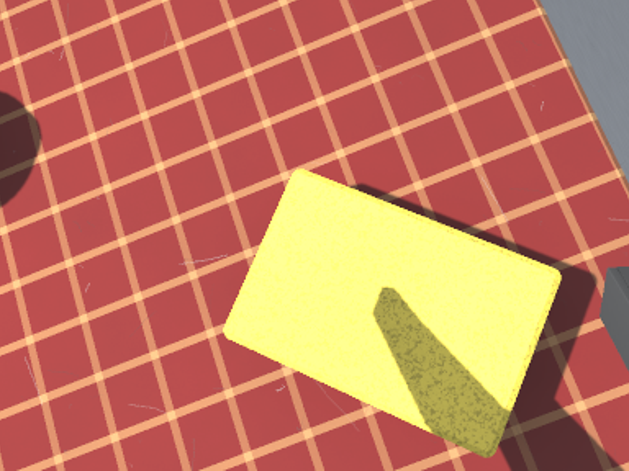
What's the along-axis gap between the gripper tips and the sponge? The fingertips would draw even with the sponge after a forward move of 95 mm.
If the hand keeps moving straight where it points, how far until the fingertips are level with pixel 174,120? Along where the gripper points, the separation between its tips and pixel 174,120 is 188 mm.
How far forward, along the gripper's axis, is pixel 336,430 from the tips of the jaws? Projected onto the approach axis, the distance from the fingertips to pixel 336,430 comes to 106 mm.
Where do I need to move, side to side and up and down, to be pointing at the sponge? The end effector points straight at the sponge after shifting 23 mm right and 68 mm down.
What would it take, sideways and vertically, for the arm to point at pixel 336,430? In its own frame, the gripper should go toward pixel 336,430 by 4 mm right and 128 mm down.
